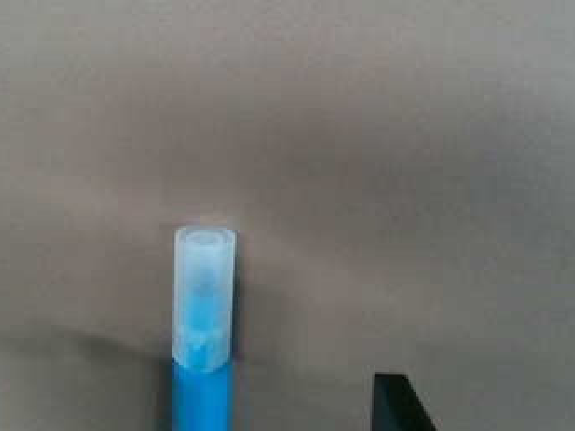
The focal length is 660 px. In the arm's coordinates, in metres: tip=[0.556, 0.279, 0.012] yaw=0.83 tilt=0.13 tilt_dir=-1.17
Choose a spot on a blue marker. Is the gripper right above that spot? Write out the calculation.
Blue marker: pixel (202, 250)
Where the gripper would land: (191, 368)
Error right in the image ≈ 0.004 m
Error up in the image ≈ 0.032 m
Image right, in the arm's axes = (cos(yaw), sin(yaw)) = (cos(0.83), sin(0.83)) = (0.675, 0.738)
Image up, in the arm's axes = (-sin(yaw), cos(yaw)) = (-0.738, 0.675)
Move = error right × image right + error up × image up = 0.004 × (0.675, 0.738) + 0.032 × (-0.738, 0.675) = (-0.021, 0.025) m
Goal = tip + move = (0.556, 0.279) + (-0.021, 0.025) = (0.535, 0.304) m
Distance to move = √((-0.021)² + 0.025²) = 0.033 m
Lined up (within 0.02 m)? 0.033 ≥ 0.02, so no
